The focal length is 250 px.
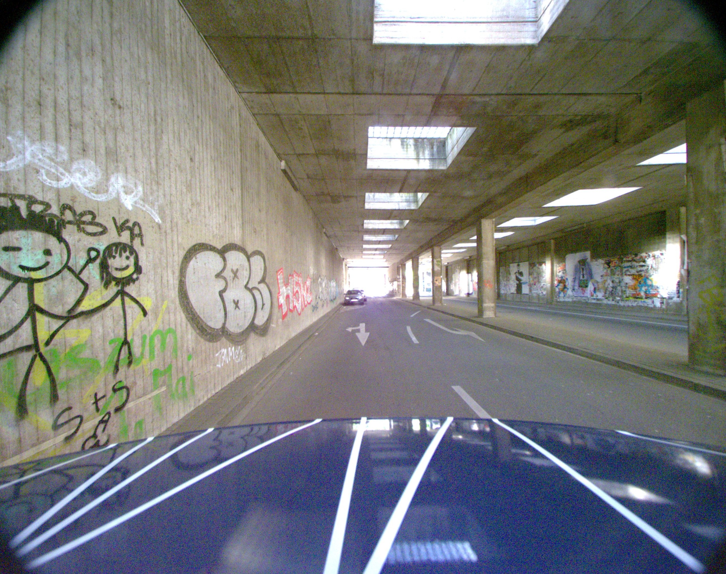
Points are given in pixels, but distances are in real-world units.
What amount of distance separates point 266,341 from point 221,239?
2496 millimetres

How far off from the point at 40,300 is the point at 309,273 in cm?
891

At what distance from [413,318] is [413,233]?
18.4 ft

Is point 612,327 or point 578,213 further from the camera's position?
point 578,213

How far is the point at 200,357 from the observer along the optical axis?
332cm

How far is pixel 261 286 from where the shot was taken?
542 centimetres

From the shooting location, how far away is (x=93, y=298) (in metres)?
2.02

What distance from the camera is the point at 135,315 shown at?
2404 mm

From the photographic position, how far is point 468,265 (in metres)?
31.8

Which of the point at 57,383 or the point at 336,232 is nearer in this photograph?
the point at 57,383

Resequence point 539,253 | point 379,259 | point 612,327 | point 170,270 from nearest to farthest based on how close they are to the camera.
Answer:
point 170,270, point 612,327, point 539,253, point 379,259

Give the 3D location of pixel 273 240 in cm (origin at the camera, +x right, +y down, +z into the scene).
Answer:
(-220, -120, 619)

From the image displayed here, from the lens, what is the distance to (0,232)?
59.4 inches

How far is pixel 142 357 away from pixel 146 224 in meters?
1.31

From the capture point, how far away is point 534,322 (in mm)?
10442

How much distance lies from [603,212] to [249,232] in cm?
1572

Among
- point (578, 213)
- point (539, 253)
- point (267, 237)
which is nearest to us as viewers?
point (267, 237)

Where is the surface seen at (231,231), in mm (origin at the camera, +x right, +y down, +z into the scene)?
(-2204, -960, 4229)

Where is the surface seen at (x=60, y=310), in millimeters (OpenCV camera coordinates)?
(-2156, 147, 1809)

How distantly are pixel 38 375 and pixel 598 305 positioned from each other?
20054 millimetres

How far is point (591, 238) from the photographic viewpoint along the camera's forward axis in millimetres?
14740

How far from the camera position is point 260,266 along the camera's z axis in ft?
17.6

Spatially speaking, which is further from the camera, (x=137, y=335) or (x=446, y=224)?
(x=446, y=224)
